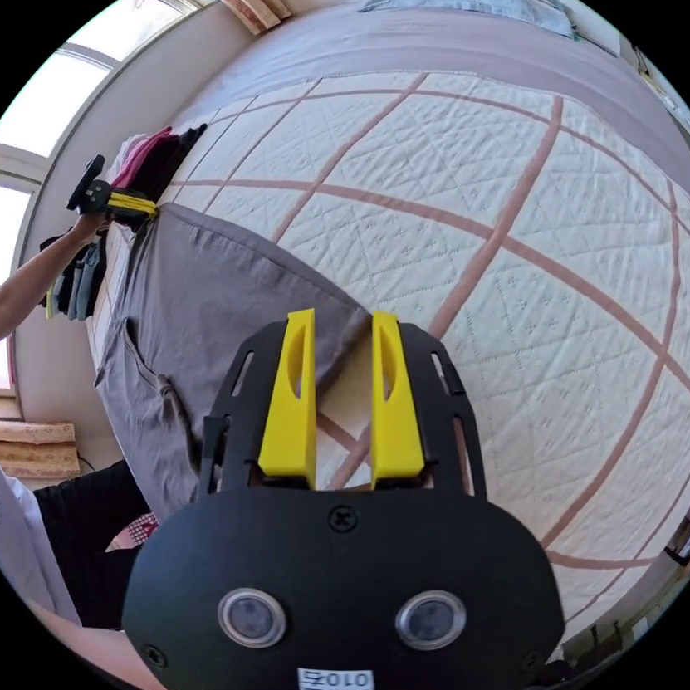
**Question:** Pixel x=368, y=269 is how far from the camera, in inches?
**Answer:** 6.8

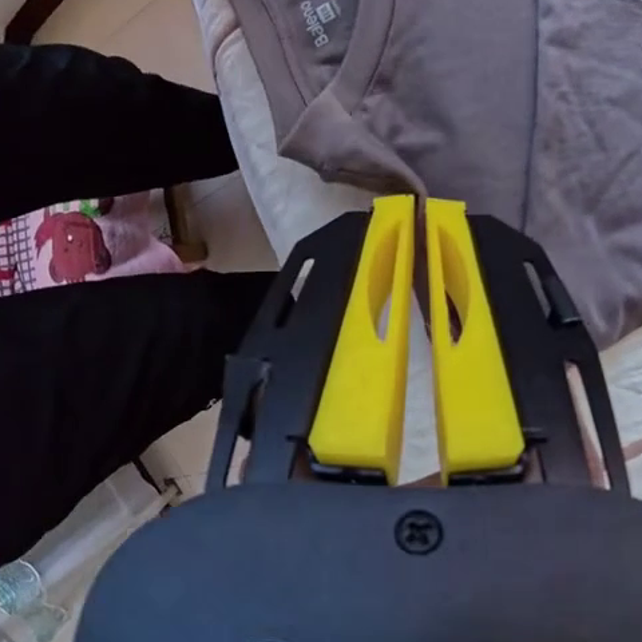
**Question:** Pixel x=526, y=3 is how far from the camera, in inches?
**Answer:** 5.1

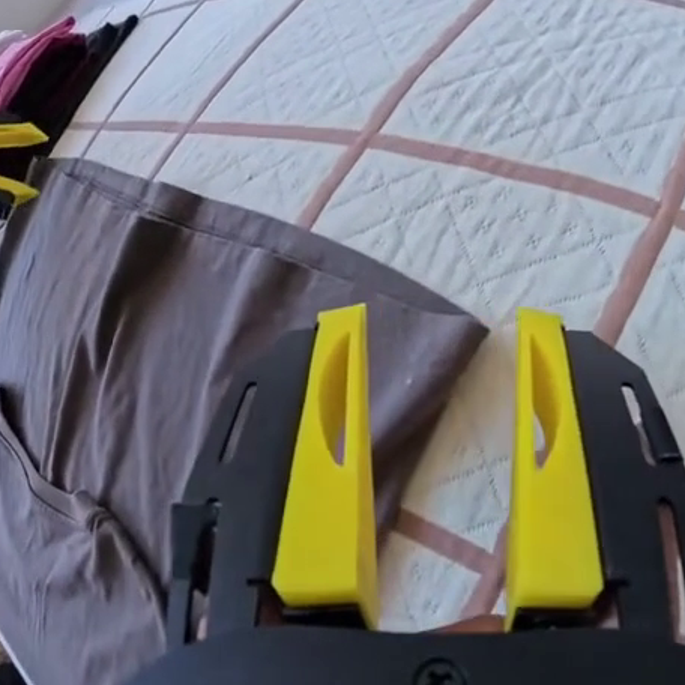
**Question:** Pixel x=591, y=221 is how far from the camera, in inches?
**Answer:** 6.7

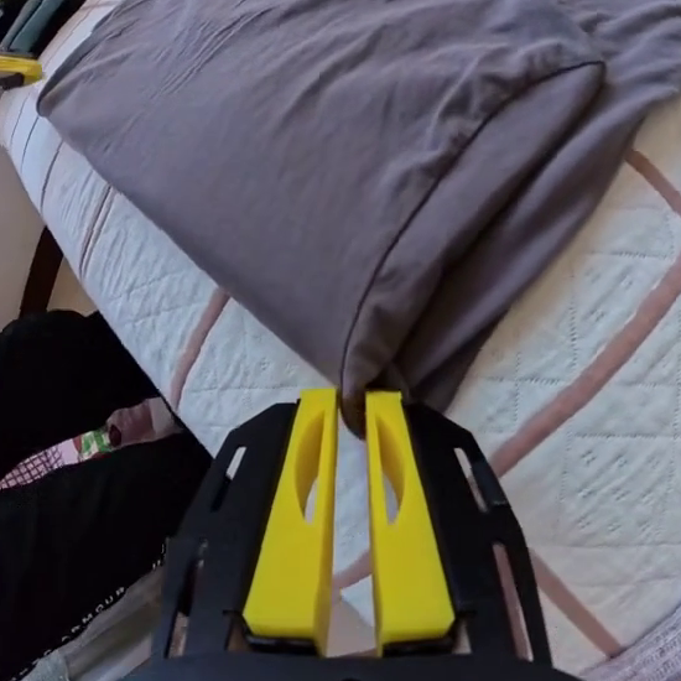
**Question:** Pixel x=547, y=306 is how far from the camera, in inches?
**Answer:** 5.6

